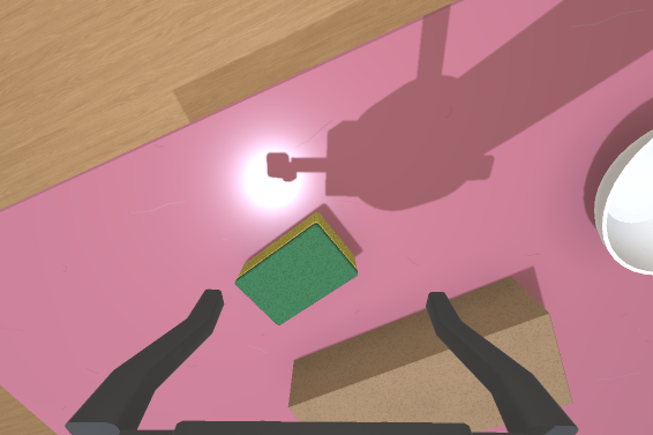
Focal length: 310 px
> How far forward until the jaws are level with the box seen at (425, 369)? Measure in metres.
~0.053 metres
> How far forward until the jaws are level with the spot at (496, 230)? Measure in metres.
~0.126 metres
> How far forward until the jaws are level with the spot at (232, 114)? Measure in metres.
~0.138 metres
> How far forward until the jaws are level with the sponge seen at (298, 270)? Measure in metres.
~0.090 metres
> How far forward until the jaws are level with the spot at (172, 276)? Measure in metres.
~0.117 metres
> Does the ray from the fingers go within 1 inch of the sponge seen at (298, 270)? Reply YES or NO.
NO
